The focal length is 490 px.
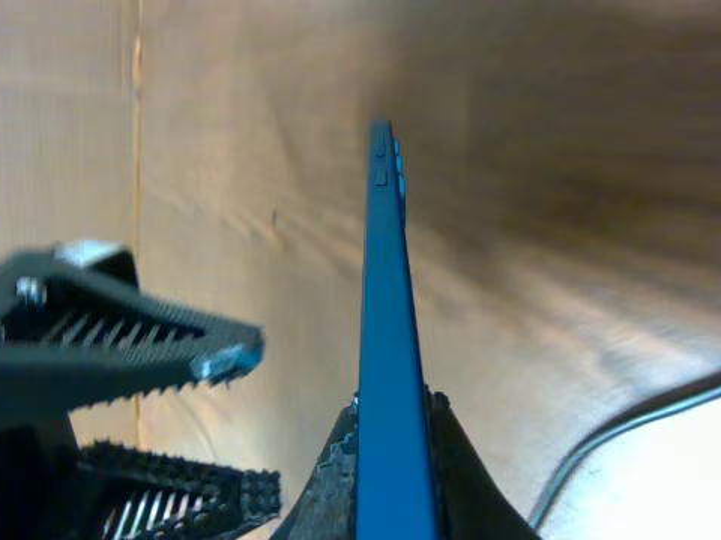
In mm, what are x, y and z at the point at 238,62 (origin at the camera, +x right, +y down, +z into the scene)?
(-103, -175, 413)

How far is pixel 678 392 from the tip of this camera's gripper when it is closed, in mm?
101

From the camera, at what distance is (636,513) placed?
151 millimetres

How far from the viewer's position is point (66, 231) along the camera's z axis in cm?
72.2

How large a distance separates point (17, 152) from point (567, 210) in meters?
0.748

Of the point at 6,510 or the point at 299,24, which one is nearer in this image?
the point at 6,510

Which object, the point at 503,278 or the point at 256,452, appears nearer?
the point at 503,278

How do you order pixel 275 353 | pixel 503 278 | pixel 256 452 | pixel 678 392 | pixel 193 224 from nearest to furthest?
pixel 678 392 → pixel 503 278 → pixel 275 353 → pixel 256 452 → pixel 193 224

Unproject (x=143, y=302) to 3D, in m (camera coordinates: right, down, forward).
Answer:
(-0.062, 0.009, 0.143)

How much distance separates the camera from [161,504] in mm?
161

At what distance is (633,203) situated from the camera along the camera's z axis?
14.9 centimetres

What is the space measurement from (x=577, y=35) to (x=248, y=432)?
0.384m

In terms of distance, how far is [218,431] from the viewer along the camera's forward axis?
1.610ft

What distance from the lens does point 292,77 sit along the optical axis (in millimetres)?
334

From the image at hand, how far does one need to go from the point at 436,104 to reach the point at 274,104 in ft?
0.576

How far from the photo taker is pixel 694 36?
132mm

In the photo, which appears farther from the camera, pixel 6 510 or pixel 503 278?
pixel 503 278

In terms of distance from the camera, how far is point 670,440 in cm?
14.2

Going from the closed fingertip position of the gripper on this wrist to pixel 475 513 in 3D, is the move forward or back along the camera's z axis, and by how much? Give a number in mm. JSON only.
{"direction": "back", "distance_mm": 35}

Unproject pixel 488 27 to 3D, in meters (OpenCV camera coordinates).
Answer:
(0.052, -0.098, 0.193)

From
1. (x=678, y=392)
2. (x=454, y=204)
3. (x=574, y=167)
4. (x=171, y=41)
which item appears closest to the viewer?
(x=678, y=392)

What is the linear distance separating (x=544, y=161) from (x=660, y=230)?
0.159 ft

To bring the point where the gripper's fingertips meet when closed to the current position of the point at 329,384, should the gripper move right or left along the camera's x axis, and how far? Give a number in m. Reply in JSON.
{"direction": "left", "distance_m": 0.023}

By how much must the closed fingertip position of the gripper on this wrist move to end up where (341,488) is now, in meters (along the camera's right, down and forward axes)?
(-0.007, -0.004, -0.028)

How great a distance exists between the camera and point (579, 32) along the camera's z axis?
16.1 cm

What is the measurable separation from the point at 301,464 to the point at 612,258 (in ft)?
0.876
